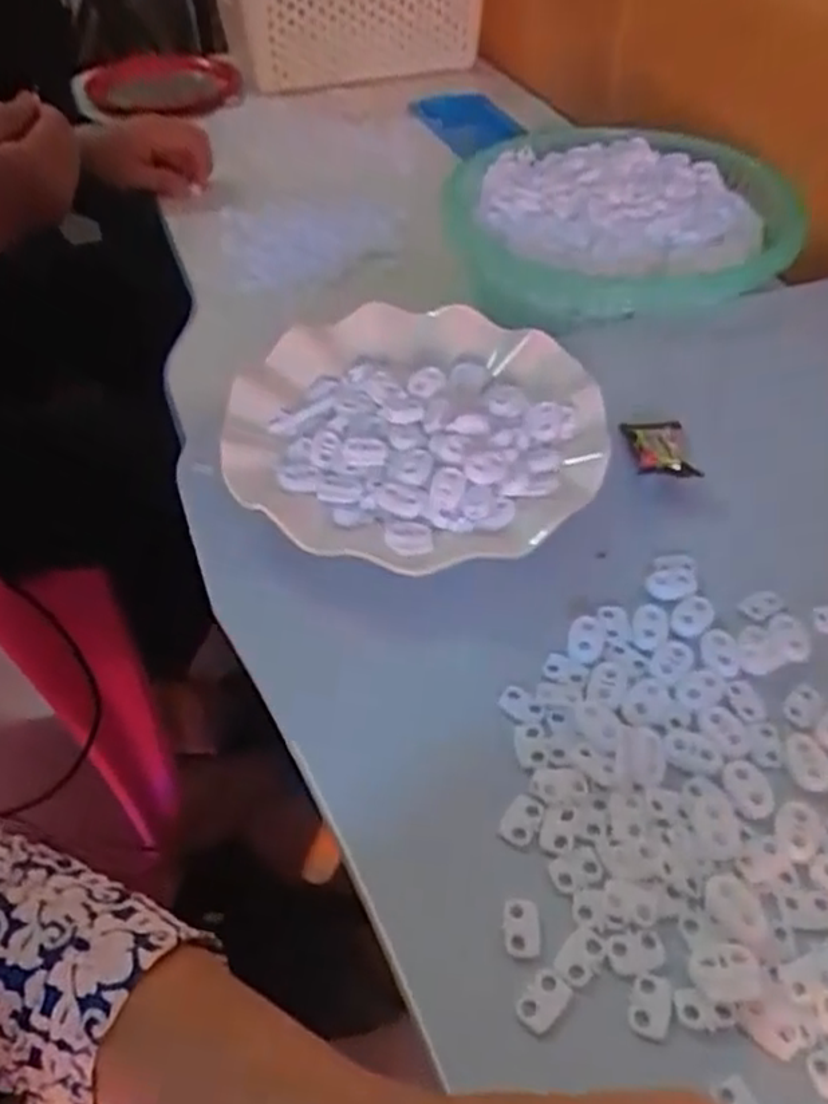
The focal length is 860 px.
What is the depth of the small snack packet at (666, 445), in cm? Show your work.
Edge pixels: (619, 425), (703, 476)
True size ≈ 4.9 cm
Size in pixels = √((703 − 619)² + (476 − 425)²) = 98 px
Depth = focal length × true size ÷ size in pixels = 860 × 4.9 ÷ 98 = 43.0 cm
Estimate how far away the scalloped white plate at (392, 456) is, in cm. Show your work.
Edge pixels: (220, 439), (609, 439)
True size ≈ 19.1 cm
Size in pixels = 609 − 220 = 389 px
Depth = focal length × true size ÷ size in pixels = 860 × 19.1 ÷ 389 = 42.2 cm
